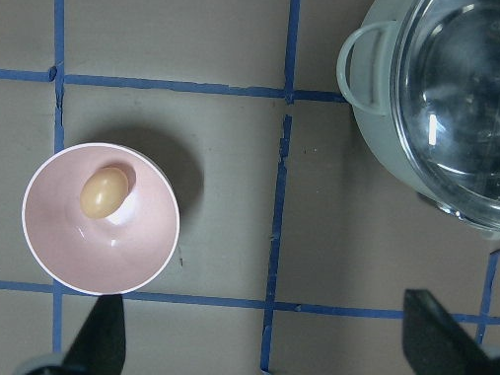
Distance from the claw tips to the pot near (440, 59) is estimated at 34.9 cm.
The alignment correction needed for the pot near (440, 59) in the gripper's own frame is 18.5 cm to the right and 10.1 cm up.
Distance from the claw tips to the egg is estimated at 32.3 cm.
